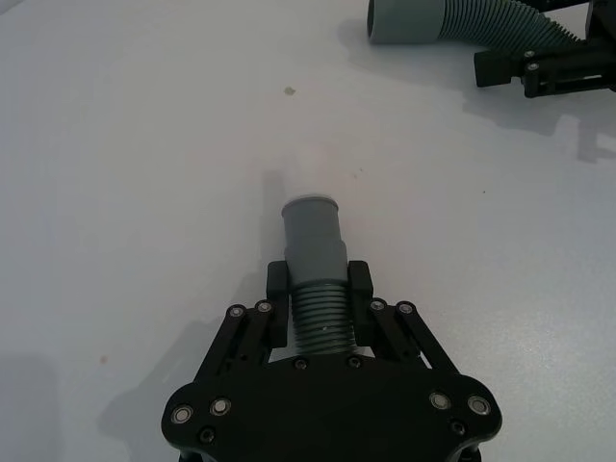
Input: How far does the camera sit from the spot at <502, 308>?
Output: Approximately 17.5 centimeters.
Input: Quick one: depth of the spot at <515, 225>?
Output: Approximately 19.3 centimeters.
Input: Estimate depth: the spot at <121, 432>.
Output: I'd estimate 14.8 centimeters.
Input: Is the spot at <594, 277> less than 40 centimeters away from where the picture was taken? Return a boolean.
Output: true
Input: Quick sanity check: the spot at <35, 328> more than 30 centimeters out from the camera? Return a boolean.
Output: false
